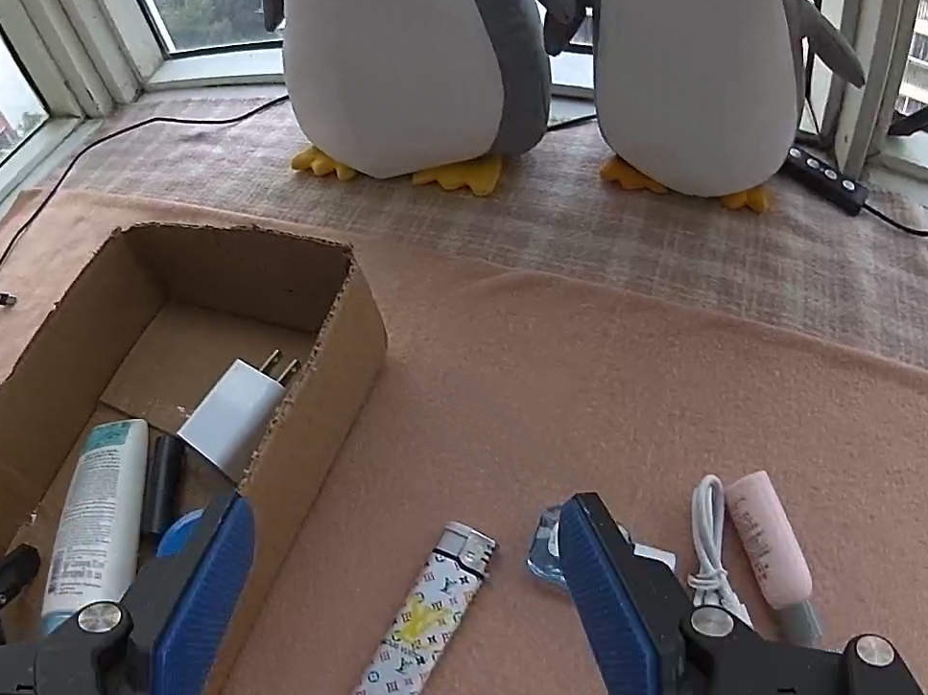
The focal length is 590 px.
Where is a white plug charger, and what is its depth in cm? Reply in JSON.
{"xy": [234, 417], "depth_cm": 25.2}
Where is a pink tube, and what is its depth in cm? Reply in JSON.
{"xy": [772, 537], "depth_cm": 18.1}
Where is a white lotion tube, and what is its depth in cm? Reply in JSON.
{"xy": [95, 518], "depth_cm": 23.4}
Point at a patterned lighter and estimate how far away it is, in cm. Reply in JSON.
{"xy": [426, 628], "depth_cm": 20.2}
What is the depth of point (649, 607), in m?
0.078
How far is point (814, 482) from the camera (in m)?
0.204
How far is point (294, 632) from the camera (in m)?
0.220
